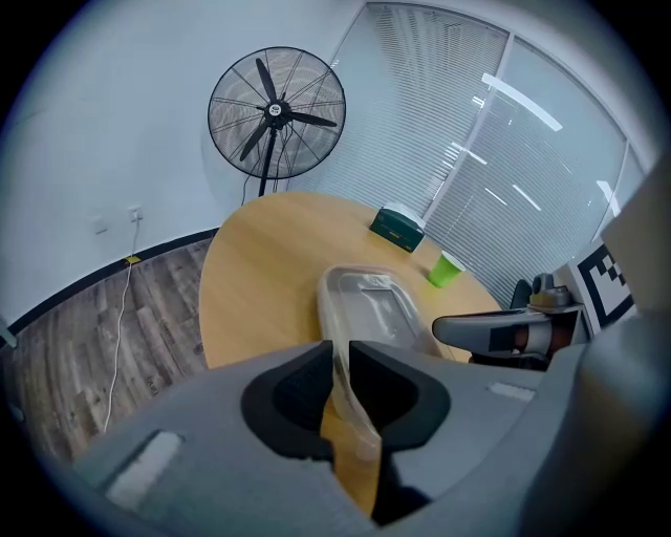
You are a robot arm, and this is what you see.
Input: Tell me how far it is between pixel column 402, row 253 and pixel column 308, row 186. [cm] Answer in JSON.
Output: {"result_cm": 100.8}
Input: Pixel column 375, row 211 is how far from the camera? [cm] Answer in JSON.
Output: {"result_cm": 72.6}
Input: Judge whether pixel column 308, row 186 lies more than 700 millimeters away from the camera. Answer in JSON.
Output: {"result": true}
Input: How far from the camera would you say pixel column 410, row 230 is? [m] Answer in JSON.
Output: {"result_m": 0.440}
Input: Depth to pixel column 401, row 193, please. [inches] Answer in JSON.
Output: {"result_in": 34.4}
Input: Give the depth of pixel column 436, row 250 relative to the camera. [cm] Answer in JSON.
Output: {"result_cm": 67.8}
